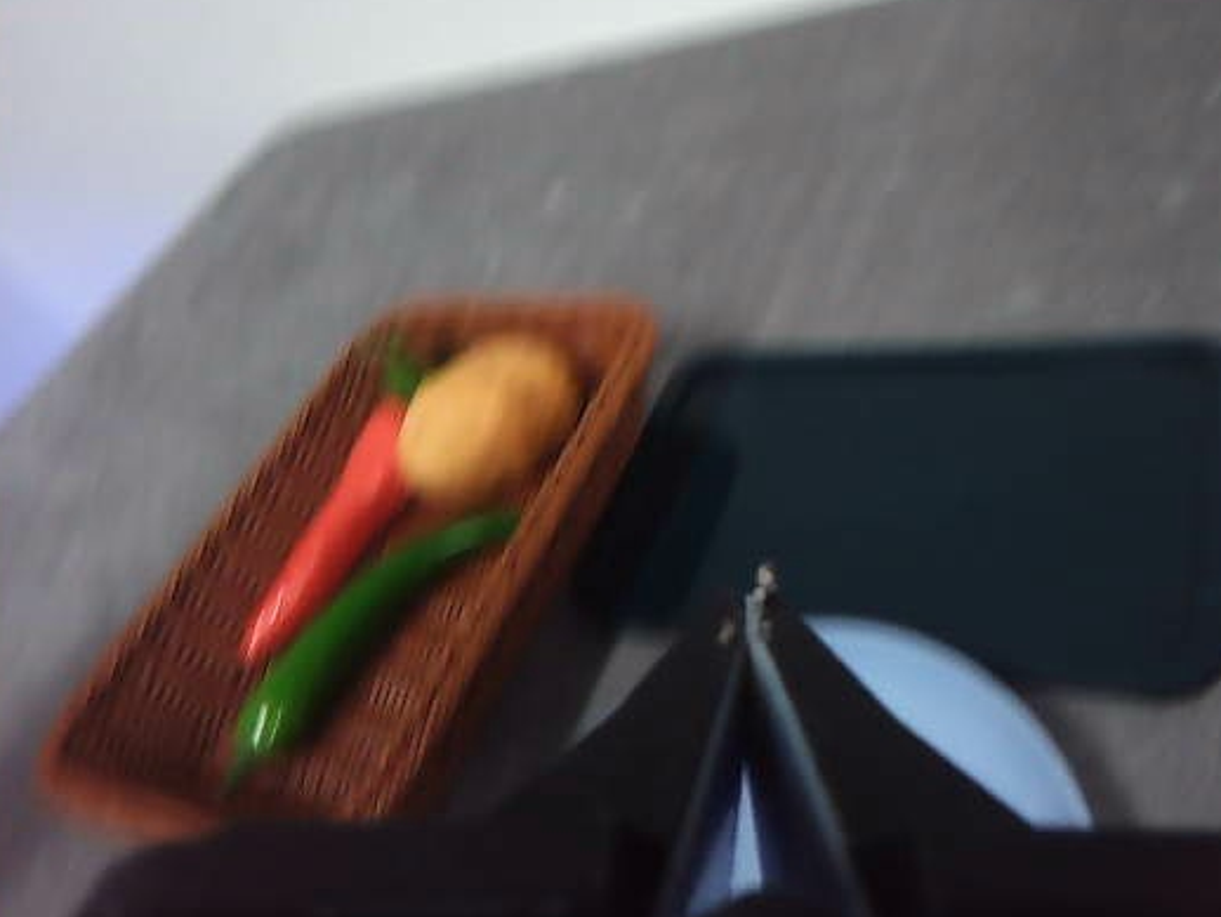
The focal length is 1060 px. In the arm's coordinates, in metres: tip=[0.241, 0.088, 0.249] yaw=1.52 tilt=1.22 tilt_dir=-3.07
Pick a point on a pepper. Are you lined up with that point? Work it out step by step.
Pepper: at (364, 632)
Spot straight below the gripper: below the image
Offset right in the image ≈ -0.248 m
Offset up in the image ≈ 0.201 m
Image right, in the arm's axes = (cos(yaw), sin(yaw)) = (cos(1.52), sin(1.52)) = (0.051, 0.999)
Image up, in the arm's axes = (-sin(yaw), cos(yaw)) = (-0.999, 0.051)
Move = offset right × image right + offset up × image up = -0.248 × (0.051, 0.999) + 0.201 × (-0.999, 0.051) = (-0.213, -0.238) m
Target = tip + move = (0.241, 0.088) + (-0.213, -0.238) = (0.028, -0.150) m
Distance to move = √((-0.213)² + (-0.238)²) = 0.319 m
Lined up (within 0.02 m)? 0.319 ≥ 0.02, so no
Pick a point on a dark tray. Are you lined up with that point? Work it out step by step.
Dark tray: at (965, 491)
Spot straight below the gripper: below the image
Offset right in the image ≈ 0.020 m
Offset up in the image ≈ 0.216 m
Image right, in the arm's axes = (cos(yaw), sin(yaw)) = (cos(1.52), sin(1.52)) = (0.051, 0.999)
Image up, in the arm's axes = (-sin(yaw), cos(yaw)) = (-0.999, 0.051)
Move = offset right × image right + offset up × image up = 0.020 × (0.051, 0.999) + 0.216 × (-0.999, 0.051) = (-0.215, 0.031) m
Target = tip + move = (0.241, 0.088) + (-0.215, 0.031) = (0.026, 0.119) m
Distance to move = √((-0.215)² + 0.031²) = 0.217 m
Lined up (within 0.02 m)? 0.217 ≥ 0.02, so no
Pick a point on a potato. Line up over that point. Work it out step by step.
Potato: at (486, 416)
Spot straight below the gripper: below the image
Offset right in the image ≈ -0.181 m
Offset up in the image ≈ 0.275 m
Image right, in the arm's axes = (cos(yaw), sin(yaw)) = (cos(1.52), sin(1.52)) = (0.051, 0.999)
Image up, in the arm's axes = (-sin(yaw), cos(yaw)) = (-0.999, 0.051)
Move = offset right × image right + offset up × image up = -0.181 × (0.051, 0.999) + 0.275 × (-0.999, 0.051) = (-0.284, -0.167) m
Target = tip + move = (0.241, 0.088) + (-0.284, -0.167) = (-0.043, -0.079) m
Distance to move = √((-0.284)² + (-0.167)²) = 0.329 m
Lined up before the move (within 0.02 m)? 0.329 ≥ 0.02, so no
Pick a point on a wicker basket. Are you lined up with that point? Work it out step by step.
Wicker basket: at (182, 632)
Spot straight below the gripper: below the image
Offset right in the image ≈ -0.334 m
Offset up in the image ≈ 0.209 m
Image right, in the arm's axes = (cos(yaw), sin(yaw)) = (cos(1.52), sin(1.52)) = (0.051, 0.999)
Image up, in the arm's axes = (-sin(yaw), cos(yaw)) = (-0.999, 0.051)
Move = offset right × image right + offset up × image up = -0.334 × (0.051, 0.999) + 0.209 × (-0.999, 0.051) = (-0.226, -0.323) m
Target = tip + move = (0.241, 0.088) + (-0.226, -0.323) = (0.015, -0.235) m
Distance to move = √((-0.226)² + (-0.323)²) = 0.394 m
Lined up (within 0.02 m)? 0.394 ≥ 0.02, so no
